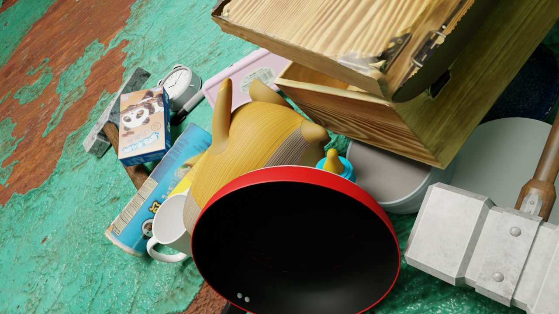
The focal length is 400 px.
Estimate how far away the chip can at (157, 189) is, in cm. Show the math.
Edges: (201, 127), (121, 247)
Actual size across the line of sight ≈ 24.1 cm
Apparent size = √((201 - 121)² + (247 - 127)²) = 144 px
Distance = focal length · actual size / apparent size = 400 · 24.1 / 144 = 66.9 cm
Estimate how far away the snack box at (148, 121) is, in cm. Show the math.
Edges: (142, 89), (142, 163)
Actual size across the line of sight ≈ 13.9 cm
Apparent size = 163 - 89 = 74 px
Distance = focal length · actual size / apparent size = 400 · 13.9 / 74 = 75.1 cm
